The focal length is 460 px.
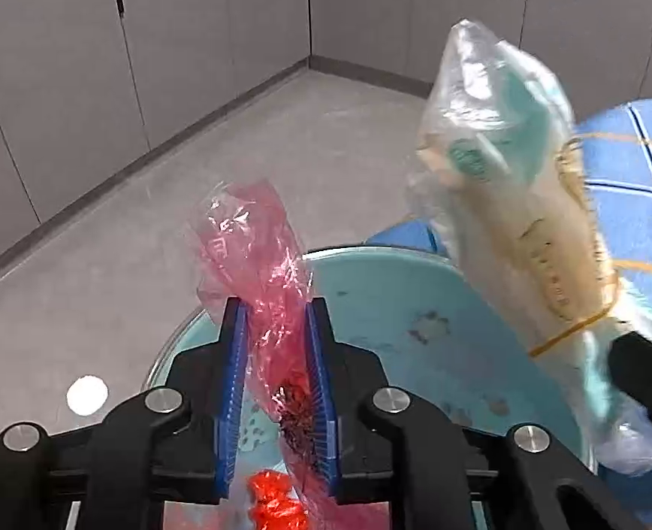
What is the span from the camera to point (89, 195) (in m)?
1.161

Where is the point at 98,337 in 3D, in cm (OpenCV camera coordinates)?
(-48.6, 17.1, 91.3)

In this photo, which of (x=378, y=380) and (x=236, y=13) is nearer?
(x=378, y=380)

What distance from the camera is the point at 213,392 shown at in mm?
86

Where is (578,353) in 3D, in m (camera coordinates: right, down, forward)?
(0.078, 0.029, 0.126)

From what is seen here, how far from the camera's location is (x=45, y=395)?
80.4 cm

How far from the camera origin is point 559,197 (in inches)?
4.79

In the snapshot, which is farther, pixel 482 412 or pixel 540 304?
pixel 482 412

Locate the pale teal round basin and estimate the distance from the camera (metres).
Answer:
(422,329), 0.306 metres

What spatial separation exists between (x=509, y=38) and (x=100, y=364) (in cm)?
147.7

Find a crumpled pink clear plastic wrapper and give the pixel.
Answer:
(253,261)

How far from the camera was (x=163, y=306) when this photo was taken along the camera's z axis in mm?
984

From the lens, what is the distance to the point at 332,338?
0.342 ft

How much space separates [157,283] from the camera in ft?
3.378

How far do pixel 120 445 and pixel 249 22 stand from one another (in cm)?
155.0

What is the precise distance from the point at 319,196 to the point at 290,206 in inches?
3.48

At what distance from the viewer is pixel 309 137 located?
1450 millimetres

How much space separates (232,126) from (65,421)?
1.087 m

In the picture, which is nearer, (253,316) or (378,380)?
(378,380)
